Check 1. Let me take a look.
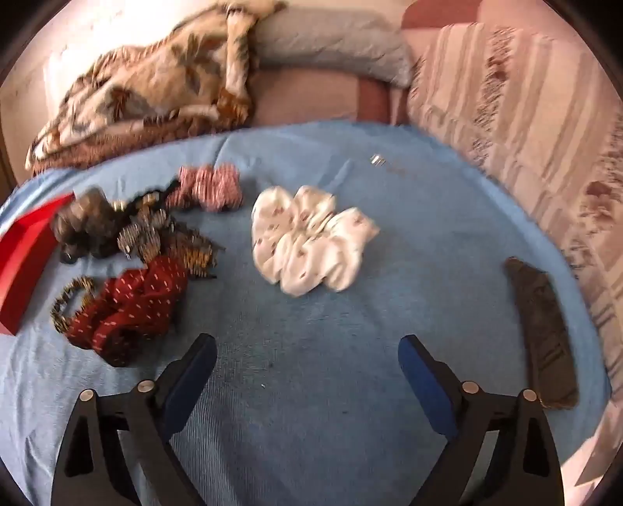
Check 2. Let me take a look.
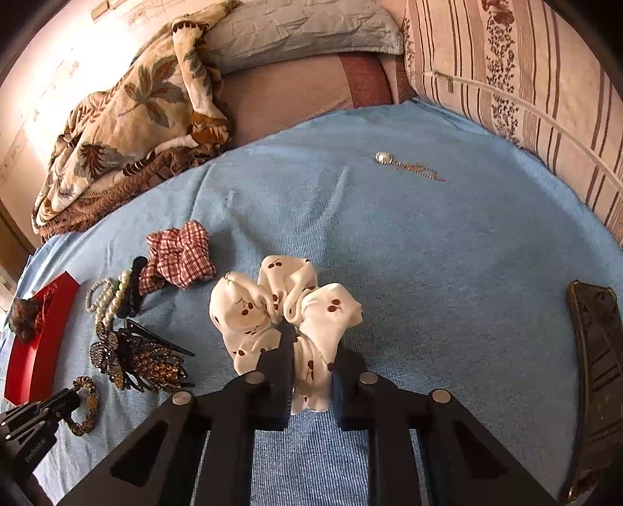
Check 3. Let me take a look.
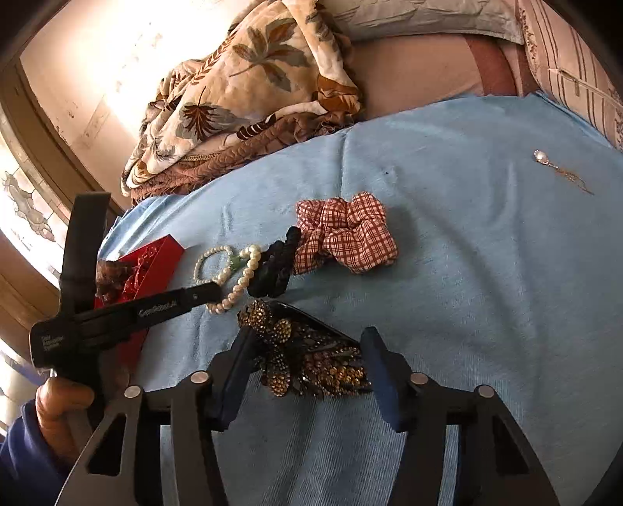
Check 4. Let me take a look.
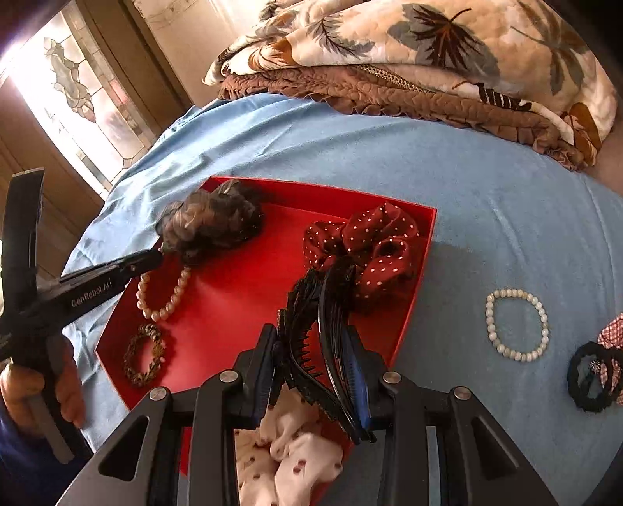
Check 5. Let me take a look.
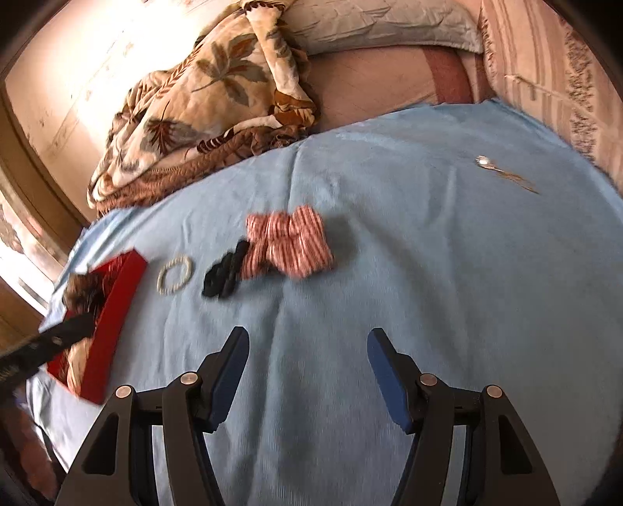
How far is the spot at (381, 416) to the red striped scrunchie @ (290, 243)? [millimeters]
approx 139 mm
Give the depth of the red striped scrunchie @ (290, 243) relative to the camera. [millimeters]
The red striped scrunchie @ (290, 243) sits about 188 mm away.
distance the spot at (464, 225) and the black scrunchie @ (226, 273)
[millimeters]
~204 mm
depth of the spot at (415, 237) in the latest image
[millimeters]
Close to 176 mm.
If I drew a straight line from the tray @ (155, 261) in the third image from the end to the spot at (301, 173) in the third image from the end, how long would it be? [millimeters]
Best guess: 229 mm.
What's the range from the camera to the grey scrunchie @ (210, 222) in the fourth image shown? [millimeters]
170 mm or so.
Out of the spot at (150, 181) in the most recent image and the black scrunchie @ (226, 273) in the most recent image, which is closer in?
I'd say the black scrunchie @ (226, 273) in the most recent image.
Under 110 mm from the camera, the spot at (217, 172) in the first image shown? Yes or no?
no
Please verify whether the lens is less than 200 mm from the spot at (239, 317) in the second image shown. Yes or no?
yes
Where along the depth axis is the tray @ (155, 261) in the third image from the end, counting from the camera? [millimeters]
Around 273 mm.
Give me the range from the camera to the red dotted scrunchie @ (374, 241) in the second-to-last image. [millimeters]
146 mm from the camera.
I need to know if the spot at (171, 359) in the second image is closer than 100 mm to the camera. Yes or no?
no
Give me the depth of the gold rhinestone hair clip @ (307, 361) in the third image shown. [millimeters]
About 118 mm.
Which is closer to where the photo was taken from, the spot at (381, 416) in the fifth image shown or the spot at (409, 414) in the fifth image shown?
The nearer one is the spot at (409, 414) in the fifth image shown.
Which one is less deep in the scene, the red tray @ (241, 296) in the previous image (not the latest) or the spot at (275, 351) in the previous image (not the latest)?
I'd say the spot at (275, 351) in the previous image (not the latest).
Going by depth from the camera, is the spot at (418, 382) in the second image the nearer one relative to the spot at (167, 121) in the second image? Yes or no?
yes
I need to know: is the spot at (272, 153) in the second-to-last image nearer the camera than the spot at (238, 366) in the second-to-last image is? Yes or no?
no
